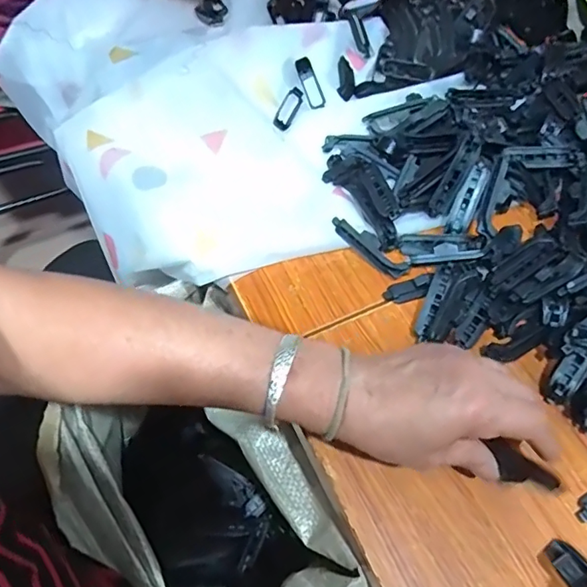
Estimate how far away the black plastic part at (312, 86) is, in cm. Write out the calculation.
Edge pixels: (300, 58), (319, 108)
Actual size ~ 5.6 cm
Size in the image = sqrt((319 - 300)**2 + (108 - 58)**2) = 53 px
Focal length ~ 490 px
Depth = focal length * actual size / size in the image = 490 * 5.6 / 53 = 51.8 cm
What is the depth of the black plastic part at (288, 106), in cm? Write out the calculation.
Edge pixels: (299, 89), (278, 128)
Actual size ~ 4.6 cm
Size in the image = sqrt((299 - 278)**2 + (128 - 89)**2) = 44 px
Depth = focal length * actual size / size in the image = 490 * 4.6 / 44 = 51.2 cm
